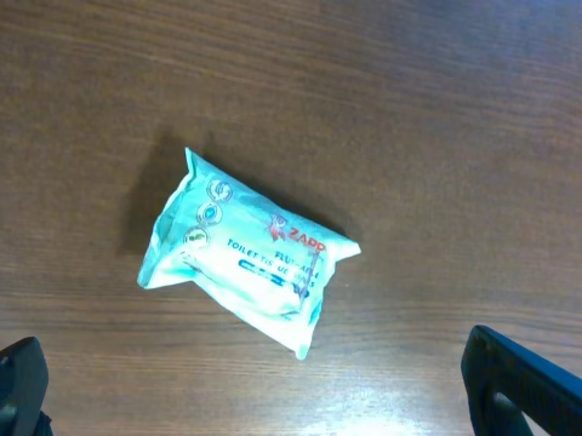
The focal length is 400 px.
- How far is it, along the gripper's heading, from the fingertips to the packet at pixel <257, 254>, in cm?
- 12.0 cm
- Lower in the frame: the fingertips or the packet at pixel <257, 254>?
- the fingertips
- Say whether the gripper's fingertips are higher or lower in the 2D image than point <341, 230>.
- lower
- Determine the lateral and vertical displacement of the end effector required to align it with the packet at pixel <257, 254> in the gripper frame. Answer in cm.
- right by 0.8 cm, down by 4.4 cm
